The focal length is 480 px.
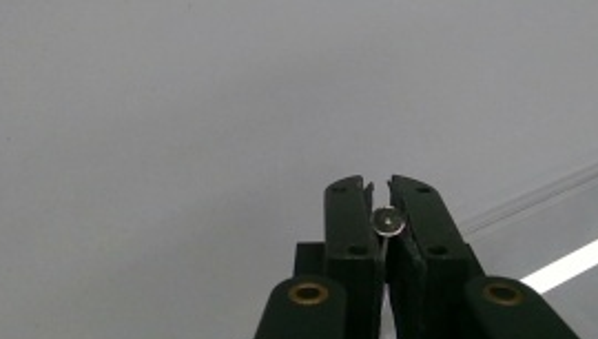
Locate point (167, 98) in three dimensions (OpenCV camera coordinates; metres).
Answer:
(-0.051, -0.027, 0.191)

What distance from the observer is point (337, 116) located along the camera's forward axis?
0.181 metres

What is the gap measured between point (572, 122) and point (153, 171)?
0.502ft

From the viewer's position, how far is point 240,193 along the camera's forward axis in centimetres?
16.6

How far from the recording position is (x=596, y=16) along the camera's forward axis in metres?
0.199

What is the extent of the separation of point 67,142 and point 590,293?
0.608ft

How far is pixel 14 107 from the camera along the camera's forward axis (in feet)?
0.636

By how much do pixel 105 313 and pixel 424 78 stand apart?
0.458 feet

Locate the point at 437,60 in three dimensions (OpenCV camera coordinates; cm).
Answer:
(5.6, -4.3, 19.1)

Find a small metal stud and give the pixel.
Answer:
[390,220]

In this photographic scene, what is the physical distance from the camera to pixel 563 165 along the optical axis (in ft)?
0.533

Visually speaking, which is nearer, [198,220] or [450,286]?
[450,286]

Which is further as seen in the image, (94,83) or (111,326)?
(94,83)

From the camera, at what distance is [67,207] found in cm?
16.9

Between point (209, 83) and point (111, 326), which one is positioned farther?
point (209, 83)

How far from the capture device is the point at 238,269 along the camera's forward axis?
0.499 ft

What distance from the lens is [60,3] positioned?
0.224 metres

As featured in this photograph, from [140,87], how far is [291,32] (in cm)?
6.5
